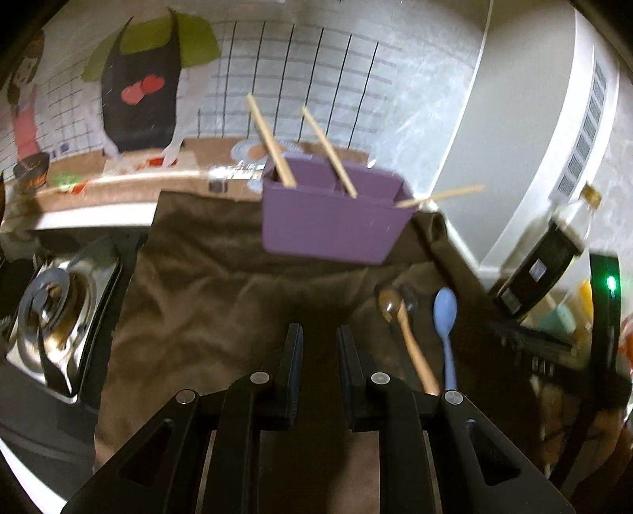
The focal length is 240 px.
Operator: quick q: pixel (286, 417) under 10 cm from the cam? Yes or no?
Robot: Yes
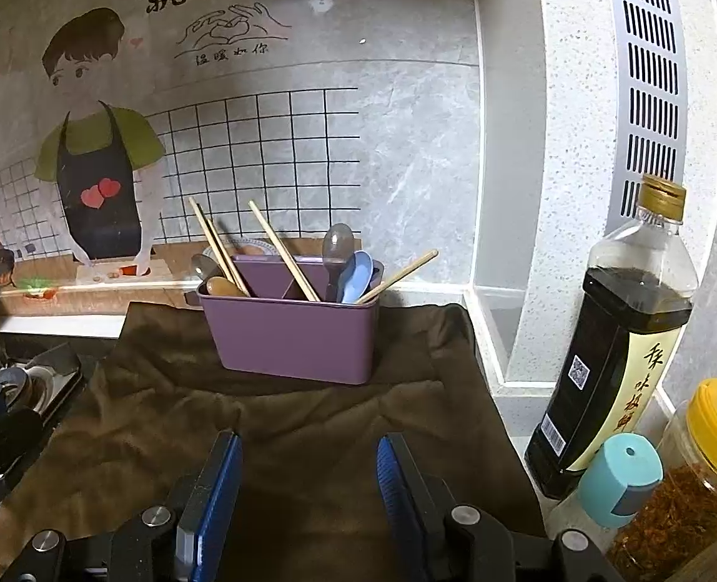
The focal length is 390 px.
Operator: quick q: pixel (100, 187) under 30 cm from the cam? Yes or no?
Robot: No
